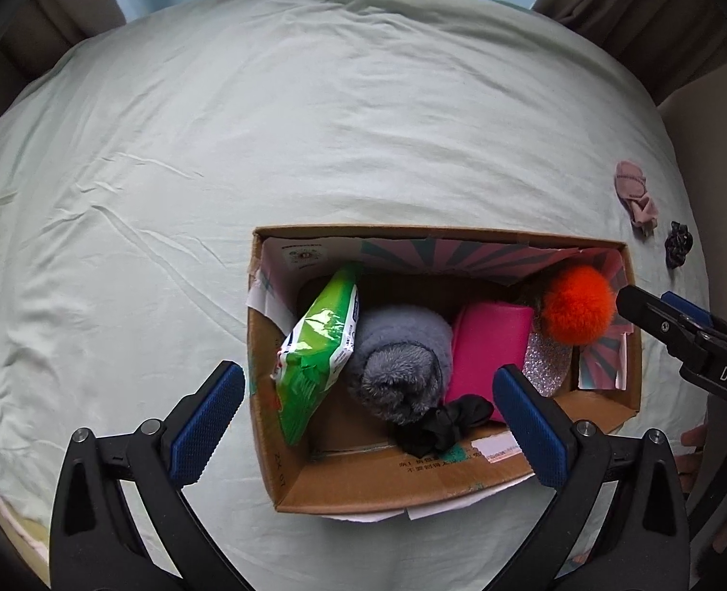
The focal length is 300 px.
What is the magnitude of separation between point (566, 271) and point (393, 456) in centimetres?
20.6

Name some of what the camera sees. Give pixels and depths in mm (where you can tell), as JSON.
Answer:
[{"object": "dark scrunchie", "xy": [678, 243]}, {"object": "wrinkled sheet", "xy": [321, 131], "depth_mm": 267}, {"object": "pink pouch", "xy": [489, 346], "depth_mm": 214}, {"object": "open cardboard box", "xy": [379, 487], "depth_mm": 158}, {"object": "orange pom-pom", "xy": [578, 304], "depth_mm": 196}, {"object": "grey fluffy roll", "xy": [403, 362], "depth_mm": 176}]

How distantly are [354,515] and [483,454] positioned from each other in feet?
0.327

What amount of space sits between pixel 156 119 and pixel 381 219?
316 mm

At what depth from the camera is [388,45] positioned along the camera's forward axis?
29.7cm

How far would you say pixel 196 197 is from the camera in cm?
24.6

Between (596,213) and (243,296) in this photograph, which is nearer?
(243,296)

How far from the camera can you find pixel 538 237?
0.171 meters

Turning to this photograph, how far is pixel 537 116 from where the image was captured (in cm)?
30.3

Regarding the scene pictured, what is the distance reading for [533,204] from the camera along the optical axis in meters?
0.276

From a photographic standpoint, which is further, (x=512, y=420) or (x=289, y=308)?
(x=289, y=308)

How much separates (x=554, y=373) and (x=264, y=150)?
0.363m

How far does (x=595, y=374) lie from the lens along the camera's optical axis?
22.3cm

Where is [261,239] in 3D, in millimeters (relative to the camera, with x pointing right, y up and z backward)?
(-57, 31, -157)

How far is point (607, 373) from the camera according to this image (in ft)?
0.678

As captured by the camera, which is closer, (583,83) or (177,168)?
(177,168)

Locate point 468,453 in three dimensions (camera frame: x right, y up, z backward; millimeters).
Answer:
(75, -115, -183)

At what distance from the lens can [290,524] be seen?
0.693ft
